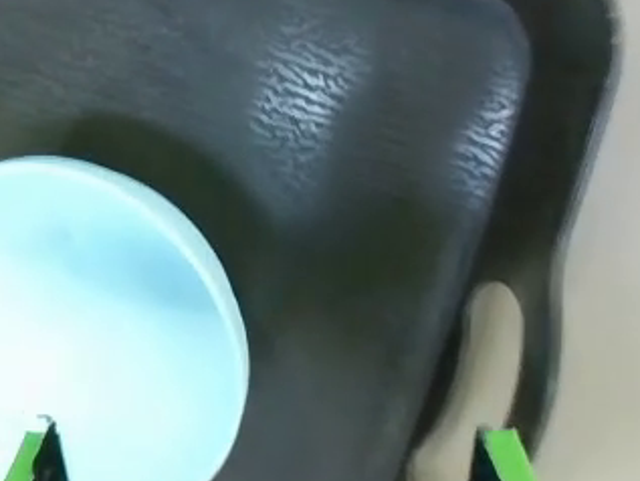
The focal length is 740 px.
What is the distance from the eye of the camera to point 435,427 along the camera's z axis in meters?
0.244

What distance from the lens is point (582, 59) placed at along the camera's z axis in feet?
0.646

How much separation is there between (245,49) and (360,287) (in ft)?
0.272

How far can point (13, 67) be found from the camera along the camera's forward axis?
23.4cm

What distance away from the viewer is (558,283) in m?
0.221

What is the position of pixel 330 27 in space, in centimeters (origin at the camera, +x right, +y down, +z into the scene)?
(0.4, -6.2, 21.0)

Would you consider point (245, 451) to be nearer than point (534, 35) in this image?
No

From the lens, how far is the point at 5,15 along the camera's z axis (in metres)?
0.228

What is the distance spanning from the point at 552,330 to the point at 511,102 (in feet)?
0.240

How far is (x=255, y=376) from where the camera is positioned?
0.253 m

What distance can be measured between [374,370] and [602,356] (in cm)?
7.6

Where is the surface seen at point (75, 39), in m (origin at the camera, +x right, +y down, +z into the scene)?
(-0.079, -0.066, 0.226)

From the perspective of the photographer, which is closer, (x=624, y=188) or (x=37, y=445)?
(x=37, y=445)

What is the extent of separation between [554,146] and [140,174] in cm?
13.1

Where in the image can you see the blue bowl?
[71,330]

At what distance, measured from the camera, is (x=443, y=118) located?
212 millimetres

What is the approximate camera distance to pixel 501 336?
23.0 centimetres
